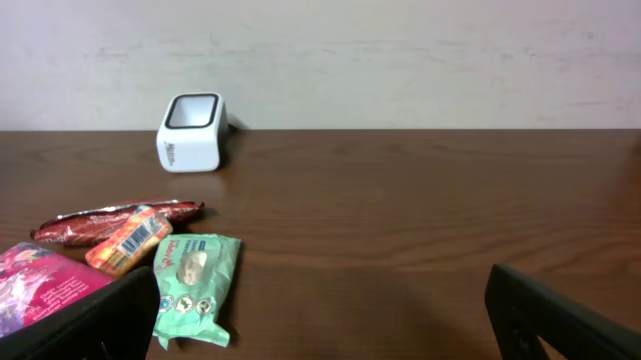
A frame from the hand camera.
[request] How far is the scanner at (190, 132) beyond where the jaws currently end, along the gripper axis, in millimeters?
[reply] It's 368 millimeters.
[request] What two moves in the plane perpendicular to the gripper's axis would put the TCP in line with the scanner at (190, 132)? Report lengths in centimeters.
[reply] It's 18.1 centimeters to the left and 5.9 centimeters down.
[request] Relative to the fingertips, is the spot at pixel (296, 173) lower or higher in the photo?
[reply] In the photo, the spot at pixel (296, 173) appears higher than the fingertips.
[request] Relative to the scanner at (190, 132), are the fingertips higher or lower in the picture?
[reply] In the picture, the fingertips appear lower than the scanner at (190, 132).
